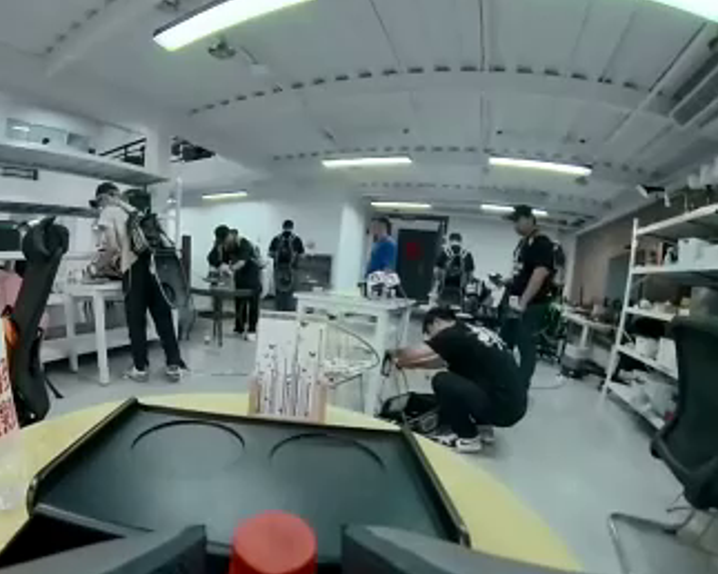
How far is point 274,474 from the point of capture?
19.4cm

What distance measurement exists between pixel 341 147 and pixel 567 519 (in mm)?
5152

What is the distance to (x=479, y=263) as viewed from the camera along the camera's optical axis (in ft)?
18.303

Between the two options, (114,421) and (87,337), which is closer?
(114,421)

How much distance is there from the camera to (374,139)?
191.65 inches

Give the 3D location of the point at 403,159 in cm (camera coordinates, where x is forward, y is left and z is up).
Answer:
(455.5, -61.0, 168.9)

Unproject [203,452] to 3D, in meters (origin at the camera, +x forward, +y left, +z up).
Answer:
(0.200, 0.109, -0.116)

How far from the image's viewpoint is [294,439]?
24.4 cm

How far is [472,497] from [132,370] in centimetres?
277.2

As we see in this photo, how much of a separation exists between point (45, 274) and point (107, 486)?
1203 mm

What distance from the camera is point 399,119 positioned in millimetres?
4212

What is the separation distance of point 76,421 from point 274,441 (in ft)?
0.991

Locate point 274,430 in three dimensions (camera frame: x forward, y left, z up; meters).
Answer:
(0.249, 0.067, -0.116)

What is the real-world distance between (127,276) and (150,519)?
8.675 feet

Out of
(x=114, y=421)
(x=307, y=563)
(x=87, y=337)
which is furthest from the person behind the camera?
(x=87, y=337)

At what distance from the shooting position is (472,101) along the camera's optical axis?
3.599 metres

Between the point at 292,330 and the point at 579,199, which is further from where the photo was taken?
the point at 579,199

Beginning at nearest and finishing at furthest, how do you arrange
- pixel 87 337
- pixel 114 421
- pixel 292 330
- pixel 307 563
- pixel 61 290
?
pixel 307 563, pixel 114 421, pixel 292 330, pixel 61 290, pixel 87 337

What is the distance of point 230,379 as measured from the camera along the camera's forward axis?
261.2 cm

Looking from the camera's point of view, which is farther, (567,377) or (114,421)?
(567,377)

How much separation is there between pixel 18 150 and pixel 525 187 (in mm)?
6644

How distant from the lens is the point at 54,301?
6.860 ft

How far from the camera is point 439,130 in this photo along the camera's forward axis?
4.426 metres
